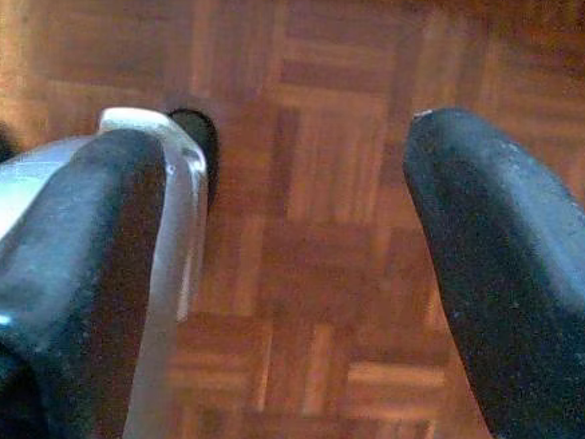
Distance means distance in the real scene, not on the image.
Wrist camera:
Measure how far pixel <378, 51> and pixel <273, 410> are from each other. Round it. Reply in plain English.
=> The distance of pixel <378, 51> from pixel <273, 410> is about 49 centimeters.
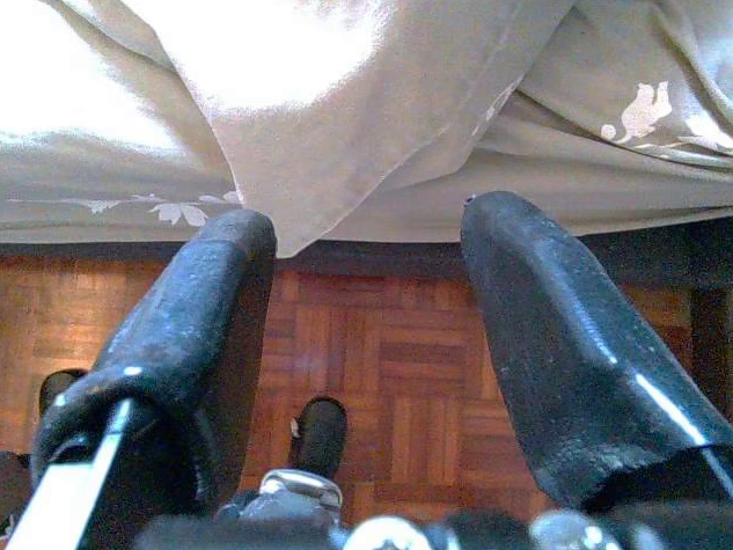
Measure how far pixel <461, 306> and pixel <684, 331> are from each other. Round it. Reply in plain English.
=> The distance of pixel <461, 306> from pixel <684, 331> is about 36 centimeters.
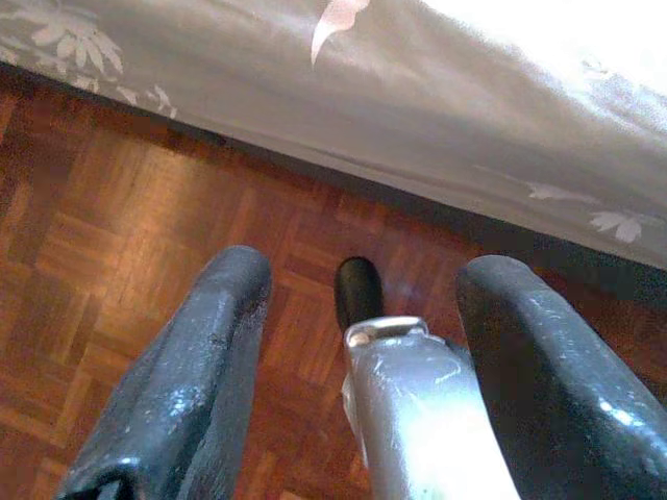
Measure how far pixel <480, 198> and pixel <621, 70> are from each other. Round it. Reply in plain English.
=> The distance of pixel <480, 198> from pixel <621, 70> is about 16 centimeters.
